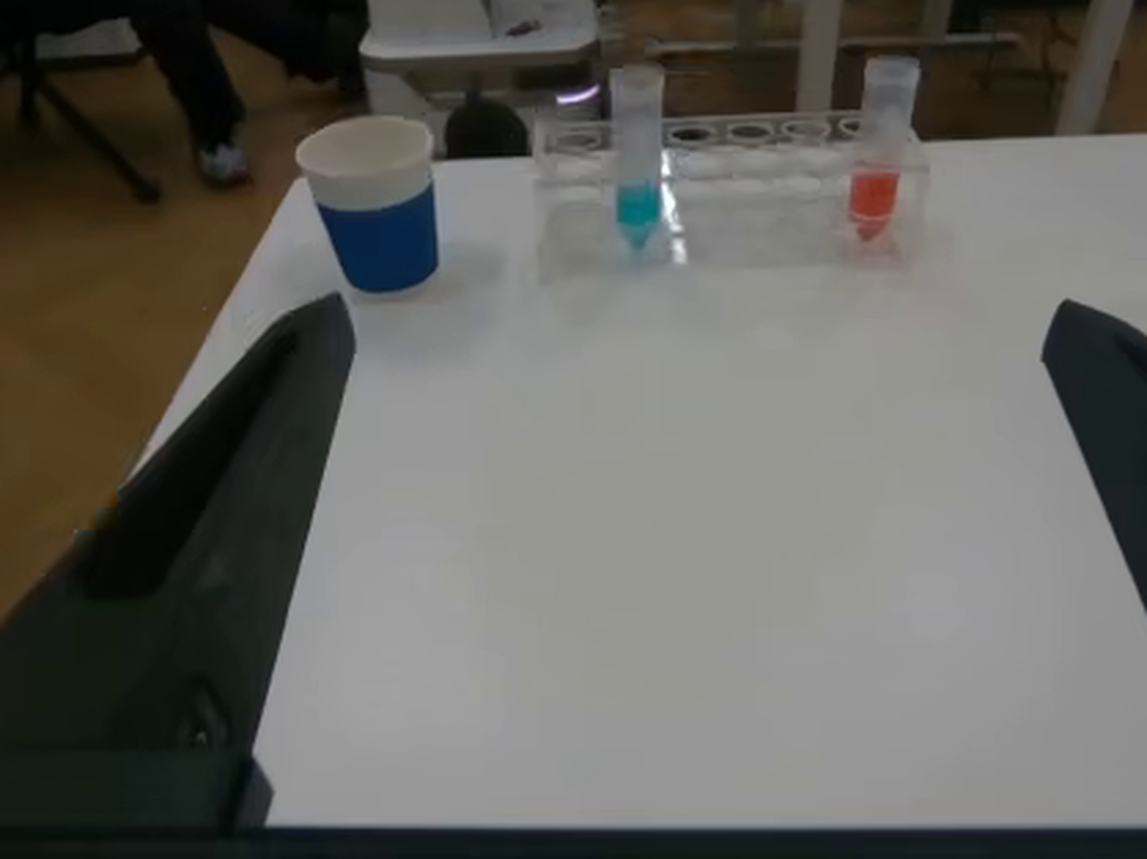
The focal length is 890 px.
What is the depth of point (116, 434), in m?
1.52
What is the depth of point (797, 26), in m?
2.98
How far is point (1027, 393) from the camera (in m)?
0.47
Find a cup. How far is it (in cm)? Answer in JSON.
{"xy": [366, 155], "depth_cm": 53.6}
